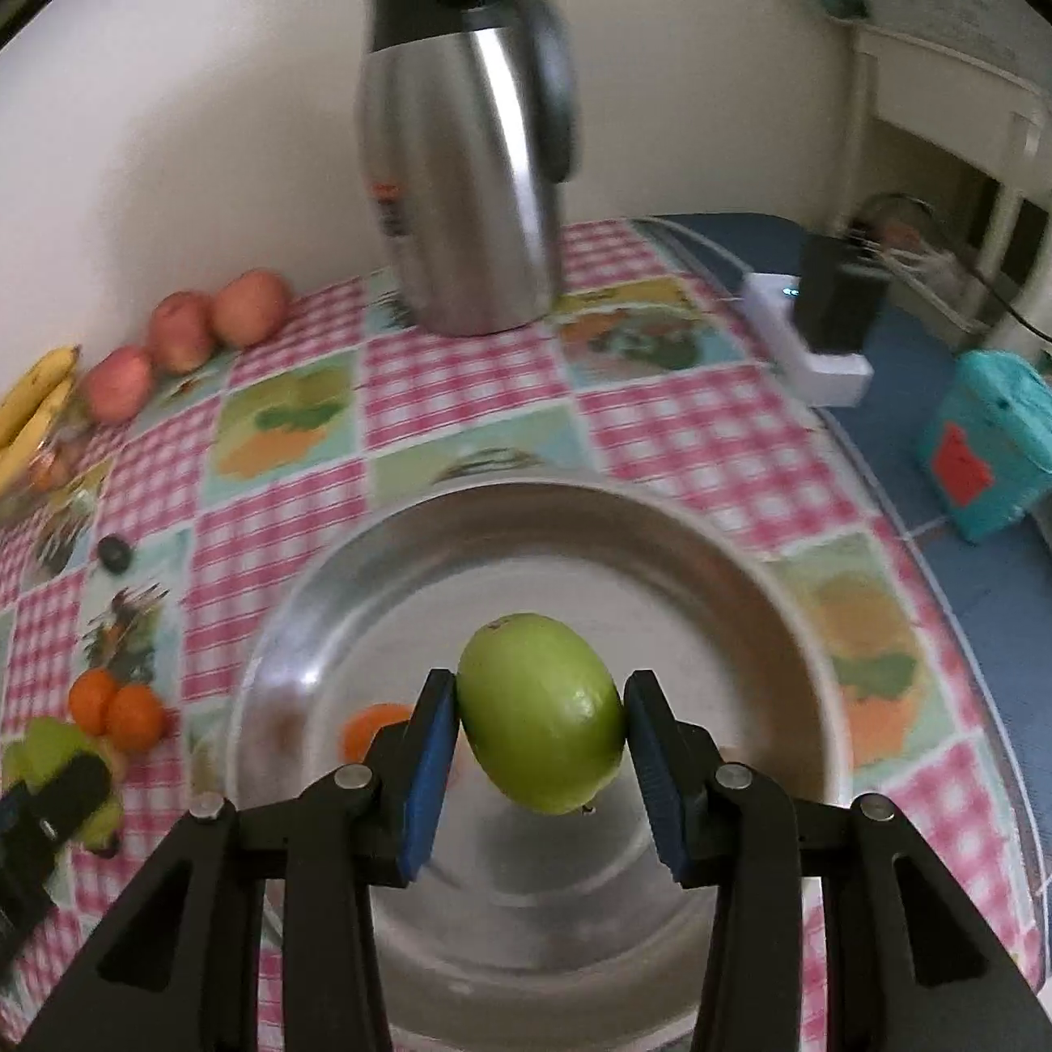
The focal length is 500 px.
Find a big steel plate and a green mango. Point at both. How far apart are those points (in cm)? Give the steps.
Big steel plate: at (702, 616), depth ≈ 19.5 cm
Green mango: at (541, 713), depth ≈ 10.1 cm
Difference in the image plane ≈ 6.7 cm
Depth difference = 19.5 - 10.1 = 9.4 cm
Distance = √(difference in the image plane² + depth difference²) = √(6.7² + 9.4²) = 11.5 cm
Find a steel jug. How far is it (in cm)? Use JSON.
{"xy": [463, 171], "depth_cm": 22.1}
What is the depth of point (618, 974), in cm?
13.1
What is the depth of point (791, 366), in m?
0.260
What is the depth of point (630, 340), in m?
0.298
